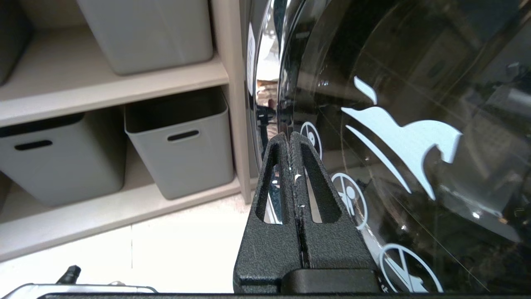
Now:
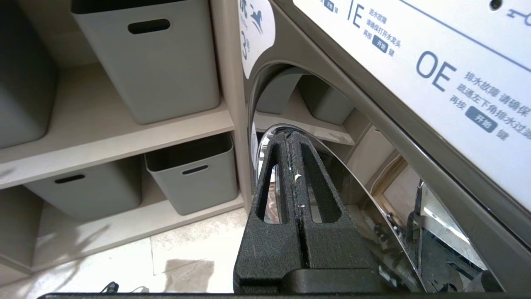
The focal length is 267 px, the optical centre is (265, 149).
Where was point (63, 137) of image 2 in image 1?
[24, 87]
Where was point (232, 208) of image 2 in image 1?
[227, 193]
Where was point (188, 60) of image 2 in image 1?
out of view
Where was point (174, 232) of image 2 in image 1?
[159, 220]
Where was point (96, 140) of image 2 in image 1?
[63, 90]
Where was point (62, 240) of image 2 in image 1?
[27, 229]
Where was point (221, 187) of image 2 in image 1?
[214, 164]
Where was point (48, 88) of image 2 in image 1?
[14, 38]
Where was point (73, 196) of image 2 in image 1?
[39, 170]
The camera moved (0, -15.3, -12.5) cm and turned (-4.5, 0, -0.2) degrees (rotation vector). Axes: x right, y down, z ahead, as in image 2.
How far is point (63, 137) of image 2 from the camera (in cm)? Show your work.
Match in image 1: (24, 87)
Lens distortion: small
With the camera's turn undone = (24, 87) rotated by (4.5, 0, 0.2) degrees = (19, 64)
Disparity in y = 64 - 137 = -73 px
Pixels from centre = 64 - 149 = -85 px
Depth = (focal length * move down - pixels from centre * move ahead) / disparity = (267 * (-15.3) - (-85) * (-12.5)) / (-73) = (-4085.1 - 1062.5) / (-73) = -5147.6 / (-73) = 70.5 cm
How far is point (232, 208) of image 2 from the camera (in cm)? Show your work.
Match in image 1: (227, 193)
Lens distortion: small
With the camera's turn undone = (227, 193) rotated by (4.5, 0, 0.2) degrees = (227, 172)
Disparity in y = 172 - 208 = -36 px
Pixels from centre = 172 - 149 = 23 px
Depth = (focal length * move down - pixels from centre * move ahead) / disparity = (267 * (-15.3) - 23 * (-12.5)) / (-36) = (-4085.1 - (-287.5)) / (-36) = -3797.6 / (-36) = 105.5 cm
